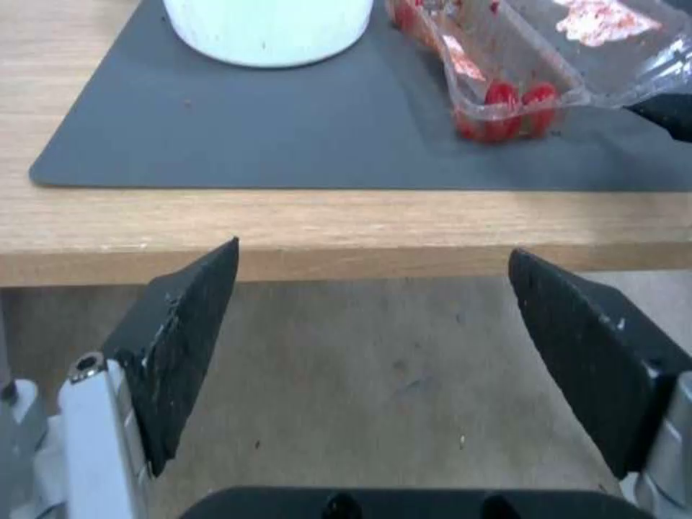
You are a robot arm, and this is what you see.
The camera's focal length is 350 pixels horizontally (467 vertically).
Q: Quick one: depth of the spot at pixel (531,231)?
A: 20.5 centimeters.
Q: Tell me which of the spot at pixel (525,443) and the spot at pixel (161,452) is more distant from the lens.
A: The spot at pixel (525,443).
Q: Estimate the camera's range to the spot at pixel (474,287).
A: 113.1 centimeters.
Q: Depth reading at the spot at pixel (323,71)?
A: 28.0 centimeters.
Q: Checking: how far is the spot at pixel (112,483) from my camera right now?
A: 5.9 centimeters.
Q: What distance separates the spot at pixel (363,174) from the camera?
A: 22.0 centimeters.
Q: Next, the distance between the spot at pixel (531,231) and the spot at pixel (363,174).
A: 10.3 centimeters.
